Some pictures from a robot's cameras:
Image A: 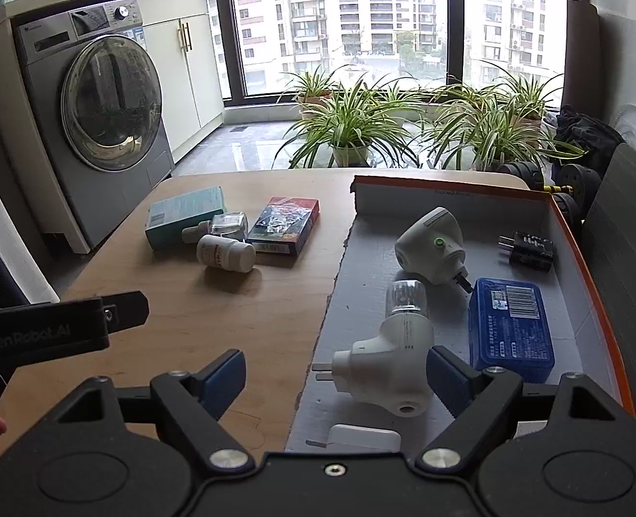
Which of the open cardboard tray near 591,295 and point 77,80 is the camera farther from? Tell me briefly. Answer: Farther: point 77,80
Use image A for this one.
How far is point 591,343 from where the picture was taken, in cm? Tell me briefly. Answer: Looks like 21.7 cm.
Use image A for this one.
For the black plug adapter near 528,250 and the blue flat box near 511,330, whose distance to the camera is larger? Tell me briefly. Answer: The black plug adapter is more distant.
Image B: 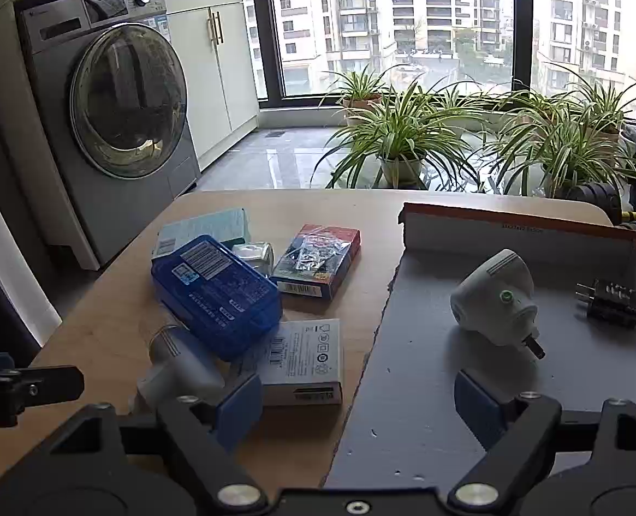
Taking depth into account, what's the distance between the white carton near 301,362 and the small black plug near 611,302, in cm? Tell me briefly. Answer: I'd say 24.1 cm.
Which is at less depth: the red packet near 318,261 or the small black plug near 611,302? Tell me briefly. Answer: The small black plug sits closer.
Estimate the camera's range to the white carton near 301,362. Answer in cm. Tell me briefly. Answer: Roughly 25.9 cm from the viewpoint.
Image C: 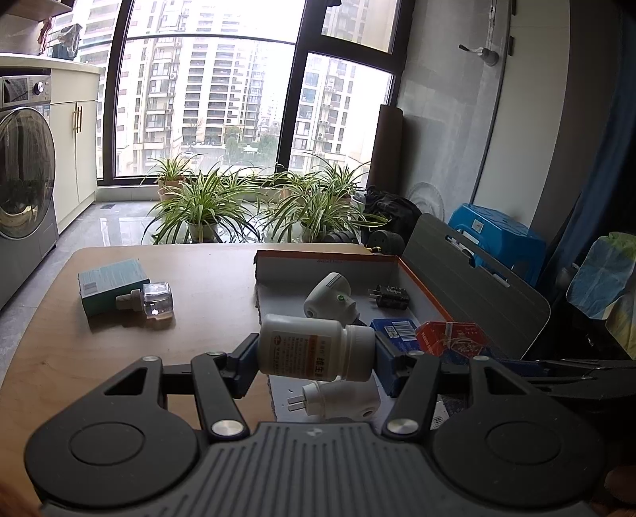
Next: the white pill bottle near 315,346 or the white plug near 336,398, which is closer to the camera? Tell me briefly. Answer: the white pill bottle
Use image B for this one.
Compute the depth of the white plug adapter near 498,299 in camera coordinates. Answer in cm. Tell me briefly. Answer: Estimated at 25.3 cm.
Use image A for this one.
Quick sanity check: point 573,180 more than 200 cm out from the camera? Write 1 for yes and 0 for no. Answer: 0
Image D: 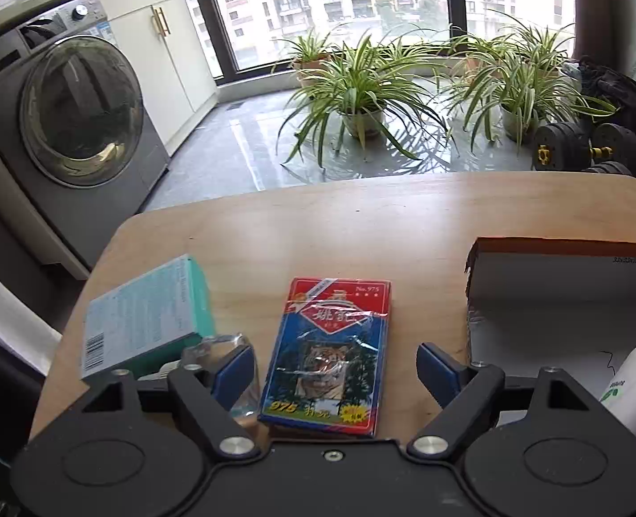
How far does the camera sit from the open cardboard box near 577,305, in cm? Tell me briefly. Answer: It's 15.1 cm away.
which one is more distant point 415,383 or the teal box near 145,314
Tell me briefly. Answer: That's the teal box near 145,314.
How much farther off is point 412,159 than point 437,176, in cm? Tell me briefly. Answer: Close to 57.5 cm.
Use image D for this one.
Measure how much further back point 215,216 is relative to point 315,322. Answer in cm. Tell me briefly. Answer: Point 215,216 sits 11.4 cm further back.
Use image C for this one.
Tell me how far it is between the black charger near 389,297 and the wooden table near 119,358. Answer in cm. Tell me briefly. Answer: Somewhere around 35.6 cm.
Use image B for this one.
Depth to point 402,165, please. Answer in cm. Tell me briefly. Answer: Estimated at 119.4 cm.
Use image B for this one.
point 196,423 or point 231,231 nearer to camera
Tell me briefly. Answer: Point 196,423 is nearer the lens.
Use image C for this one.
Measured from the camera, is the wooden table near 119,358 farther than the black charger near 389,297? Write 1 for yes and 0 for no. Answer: 0
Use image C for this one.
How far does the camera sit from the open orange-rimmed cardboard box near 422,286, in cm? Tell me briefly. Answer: Roughly 40.4 cm.
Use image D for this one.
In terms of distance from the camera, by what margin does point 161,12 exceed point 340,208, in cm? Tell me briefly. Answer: That's about 74.3 cm.
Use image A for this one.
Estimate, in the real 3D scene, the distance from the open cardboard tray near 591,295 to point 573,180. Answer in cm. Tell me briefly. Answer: Somewhere around 96.8 cm.
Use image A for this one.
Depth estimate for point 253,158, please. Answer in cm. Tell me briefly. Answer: It's about 155.2 cm away.
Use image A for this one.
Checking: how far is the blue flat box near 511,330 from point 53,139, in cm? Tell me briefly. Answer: ~117.4 cm
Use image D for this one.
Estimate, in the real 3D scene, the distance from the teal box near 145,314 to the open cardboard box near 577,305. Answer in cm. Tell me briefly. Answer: Looks like 26.4 cm.
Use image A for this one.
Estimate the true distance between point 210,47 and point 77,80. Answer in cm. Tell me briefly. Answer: Just about 101.0 cm.
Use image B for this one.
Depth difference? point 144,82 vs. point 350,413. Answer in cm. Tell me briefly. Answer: 86.7 cm.
